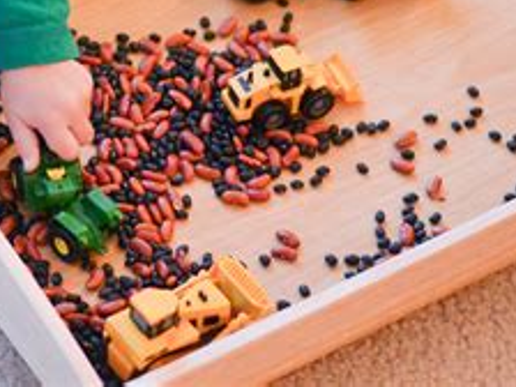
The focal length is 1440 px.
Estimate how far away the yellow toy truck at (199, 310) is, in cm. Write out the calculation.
Edges: (106, 357), (260, 284)
Physical size: about 12.3 cm
Apparent size = sqrt((260 - 106)^2 + (357 - 284)^2) = 170 px
Distance from the camera = focal length * physical size / apparent size = 1440 * 12.3 / 170 = 104.2 cm
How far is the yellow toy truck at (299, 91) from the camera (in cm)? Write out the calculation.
Edges: (220, 99), (355, 78)
Physical size: about 11.3 cm
Apparent size = sqrt((355 - 220)^2 + (99 - 78)^2) = 137 px
Distance from the camera = focal length * physical size / apparent size = 1440 * 11.3 / 137 = 118.8 cm
